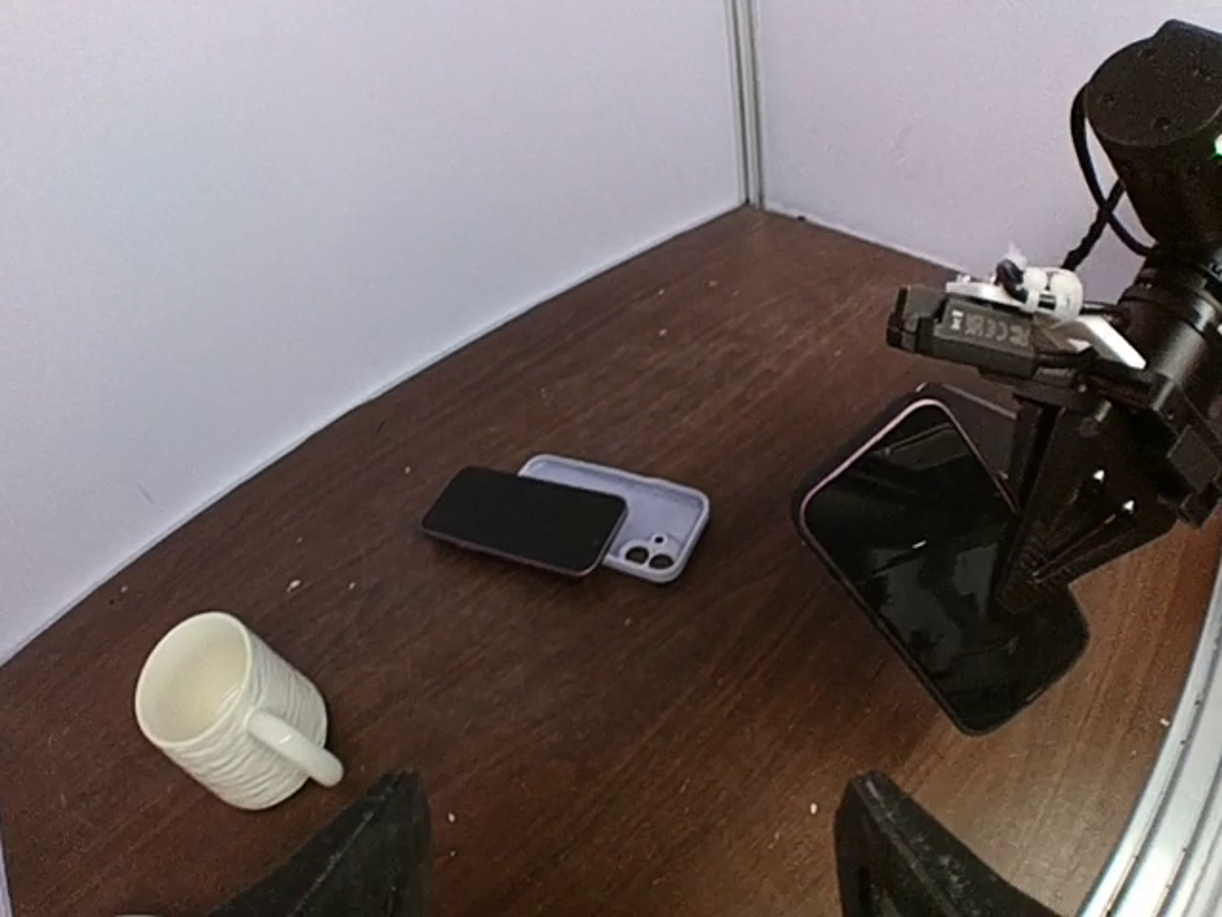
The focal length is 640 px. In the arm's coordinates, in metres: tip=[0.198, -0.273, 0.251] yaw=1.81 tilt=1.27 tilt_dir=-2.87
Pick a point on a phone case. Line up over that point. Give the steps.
Phone case: at (655, 539)
Going straight down, the gripper lands: below the picture
Gap right in the picture ≈ -0.012 m
Gap up in the picture ≈ 0.264 m
Picture right, in the arm's axes = (cos(yaw), sin(yaw)) = (cos(1.81), sin(1.81)) = (-0.237, 0.972)
Picture up, in the arm's axes = (-sin(yaw), cos(yaw)) = (-0.972, -0.237)
Move = gap right * picture right + gap up * picture up = -0.012 * (-0.237, 0.972) + 0.264 * (-0.972, -0.237) = (-0.254, -0.074) m
Goal = tip + move = (0.198, -0.273) + (-0.254, -0.074) = (-0.056, -0.347) m
Length of the move = sqrt((-0.254)^2 + (-0.074)^2) = 0.265 m
Lined up before moving (within 0.02 m)? 0.265 >= 0.02, so no
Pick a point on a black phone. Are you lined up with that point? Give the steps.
Black phone: at (527, 520)
Going straight down, the gripper lands: below the picture
Gap right in the picture ≈ -0.098 m
Gap up in the picture ≈ 0.277 m
Picture right, in the arm's axes = (cos(yaw), sin(yaw)) = (cos(1.81), sin(1.81)) = (-0.237, 0.972)
Picture up, in the arm's axes = (-sin(yaw), cos(yaw)) = (-0.972, -0.237)
Move = gap right * picture right + gap up * picture up = -0.098 * (-0.237, 0.972) + 0.277 * (-0.972, -0.237) = (-0.246, -0.161) m
Goal = tip + move = (0.198, -0.273) + (-0.246, -0.161) = (-0.048, -0.434) m
Length of the move = sqrt((-0.246)^2 + (-0.161)^2) = 0.294 m
Lined up (within 0.02 m)? 0.294 >= 0.02, so no
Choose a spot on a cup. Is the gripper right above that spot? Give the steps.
Cup: at (235, 717)
Going straight down, the gripper lands: below the picture
Gap right in the picture ≈ -0.232 m
Gap up in the picture ≈ 0.093 m
Picture right, in the arm's axes = (cos(yaw), sin(yaw)) = (cos(1.81), sin(1.81)) = (-0.237, 0.972)
Picture up, in the arm's axes = (-sin(yaw), cos(yaw)) = (-0.972, -0.237)
Move = gap right * picture right + gap up * picture up = -0.232 * (-0.237, 0.972) + 0.093 * (-0.972, -0.237) = (-0.035, -0.248) m
Goal = tip + move = (0.198, -0.273) + (-0.035, -0.248) = (0.163, -0.521) m
Length of the move = sqrt((-0.035)^2 + (-0.248)^2) = 0.250 m
Lined up (within 0.02 m)? 0.250 >= 0.02, so no
